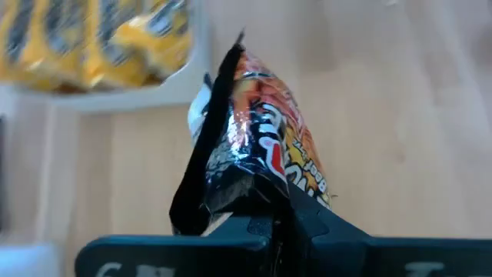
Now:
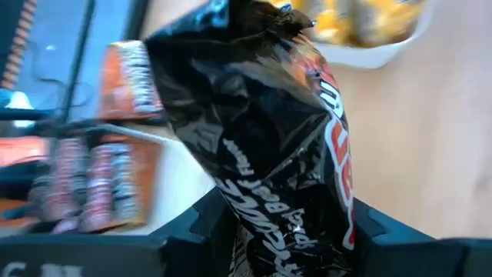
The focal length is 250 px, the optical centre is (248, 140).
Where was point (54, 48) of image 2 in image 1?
out of view
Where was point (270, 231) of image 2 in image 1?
moved
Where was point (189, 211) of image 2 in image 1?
on the gripper
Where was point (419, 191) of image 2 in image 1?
hidden
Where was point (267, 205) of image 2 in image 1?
moved
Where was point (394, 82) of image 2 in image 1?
hidden
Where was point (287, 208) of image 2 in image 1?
moved
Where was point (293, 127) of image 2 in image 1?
moved
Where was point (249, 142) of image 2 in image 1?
moved
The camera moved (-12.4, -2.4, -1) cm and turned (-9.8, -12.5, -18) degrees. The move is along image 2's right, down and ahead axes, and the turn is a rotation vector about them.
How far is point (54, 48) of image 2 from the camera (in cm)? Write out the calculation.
In image 1: out of view, so can't triangulate
Depth by eye ≈ 140.0 cm
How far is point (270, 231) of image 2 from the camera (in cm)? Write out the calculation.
In image 1: it moved, so can't triangulate
Depth by eye ≈ 6.6 cm
